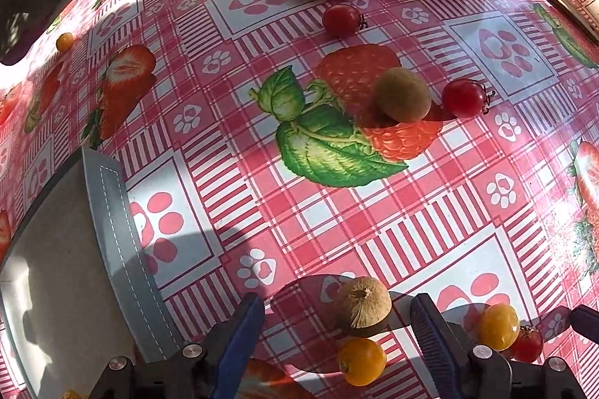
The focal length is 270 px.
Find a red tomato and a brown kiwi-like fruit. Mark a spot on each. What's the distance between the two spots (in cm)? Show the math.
Red tomato: at (526, 350), depth: about 10.6 cm
Brown kiwi-like fruit: at (363, 302), depth: about 10.2 cm
Difference across the image: about 9.5 cm
Depth difference = 10.6 - 10.2 = 0.4 cm
Straight-line distance = sqrt(difference across the image^2 + depth difference^2) = sqrt(9.5^2 + 0.4^2) = 9.5 cm
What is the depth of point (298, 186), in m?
0.128
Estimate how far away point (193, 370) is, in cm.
6.3
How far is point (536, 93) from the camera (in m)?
0.132
